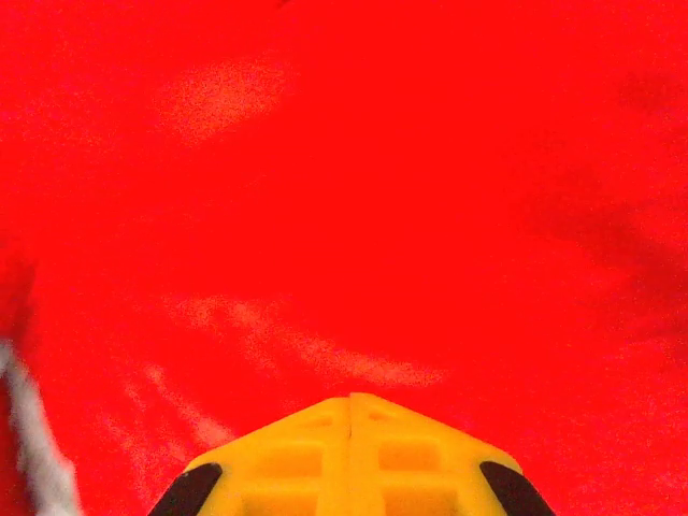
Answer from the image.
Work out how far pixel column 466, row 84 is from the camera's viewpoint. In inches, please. Approx. 4.6 inches
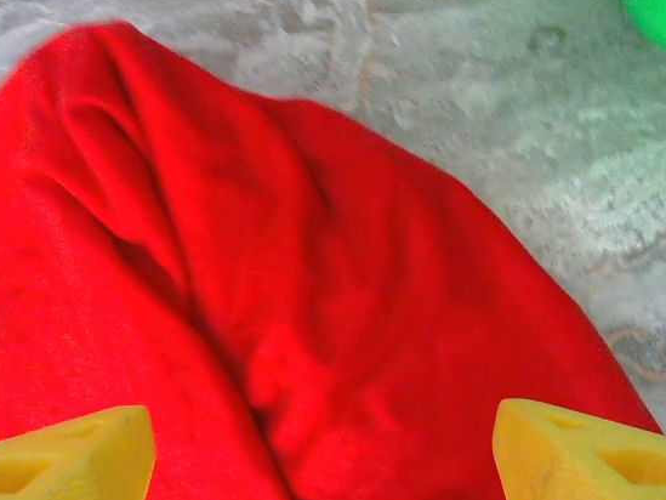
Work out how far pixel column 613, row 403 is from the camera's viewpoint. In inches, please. Approx. 6.0 inches
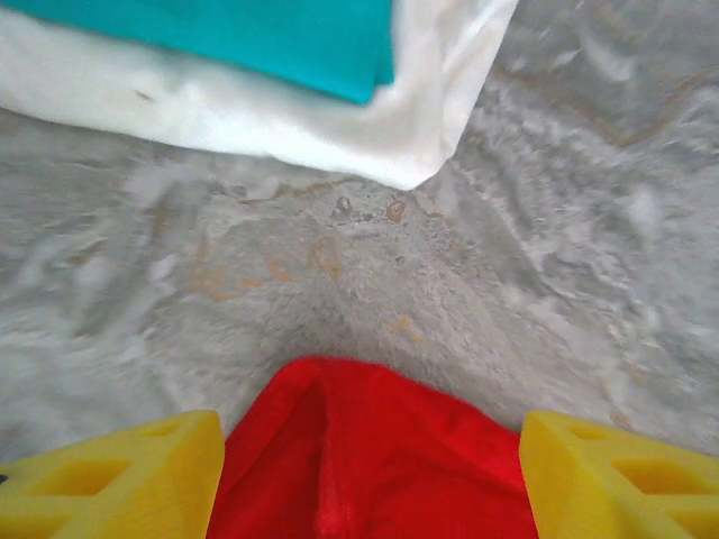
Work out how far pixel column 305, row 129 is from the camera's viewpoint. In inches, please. Approx. 6.2 inches
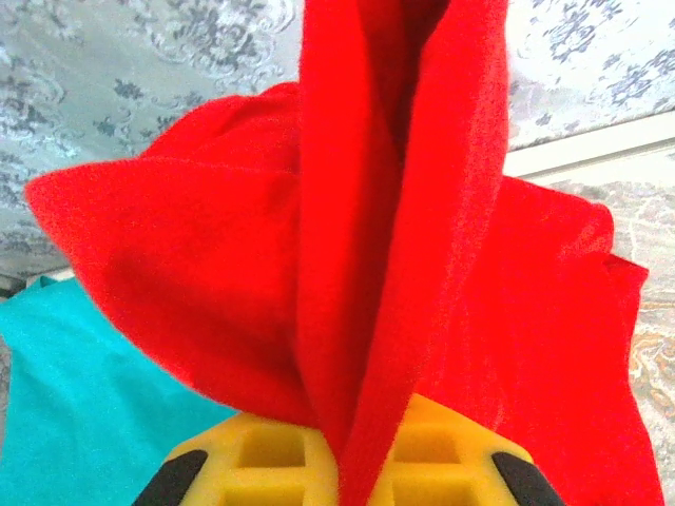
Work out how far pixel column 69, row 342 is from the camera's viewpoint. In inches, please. Approx. 11.0 inches
